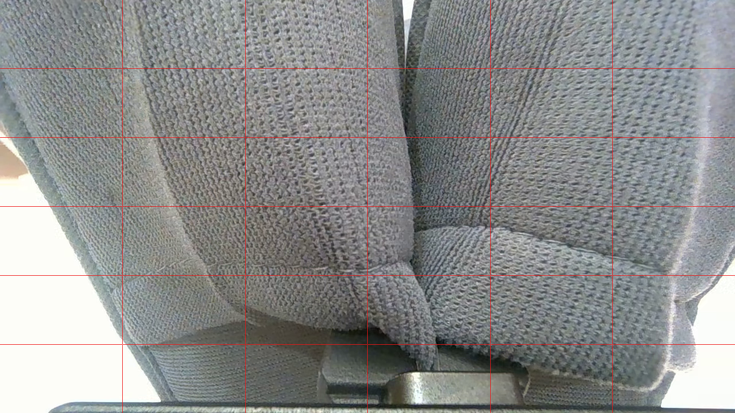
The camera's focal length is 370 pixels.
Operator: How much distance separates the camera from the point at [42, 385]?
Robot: Approximately 63.4cm.
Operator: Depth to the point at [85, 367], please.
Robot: About 64.3cm from the camera.
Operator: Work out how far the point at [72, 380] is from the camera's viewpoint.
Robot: Roughly 62.5cm.
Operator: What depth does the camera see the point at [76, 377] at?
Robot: Approximately 63.1cm.
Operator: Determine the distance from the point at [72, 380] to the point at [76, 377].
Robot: The distance is about 0.6cm.
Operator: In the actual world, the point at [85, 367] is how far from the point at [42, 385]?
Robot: I'd say 7.2cm.
